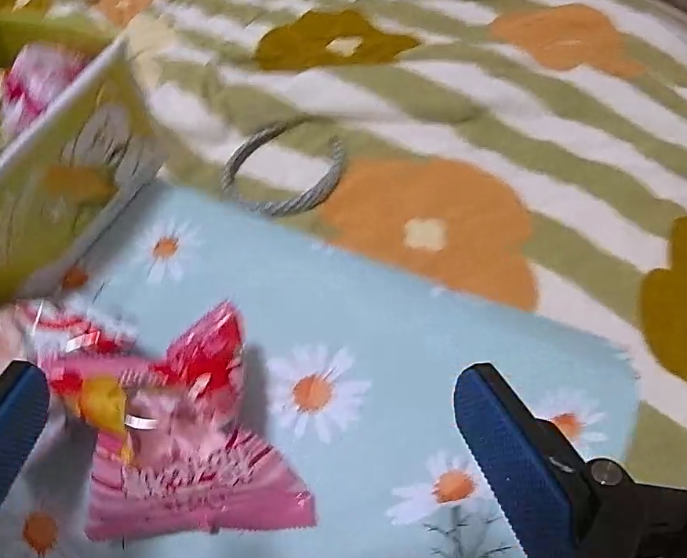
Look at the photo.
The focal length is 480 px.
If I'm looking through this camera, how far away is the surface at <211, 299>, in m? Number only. 0.295
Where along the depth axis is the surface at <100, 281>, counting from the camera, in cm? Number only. 30.1
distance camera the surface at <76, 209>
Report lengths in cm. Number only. 28.2
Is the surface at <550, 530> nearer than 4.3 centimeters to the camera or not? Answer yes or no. no
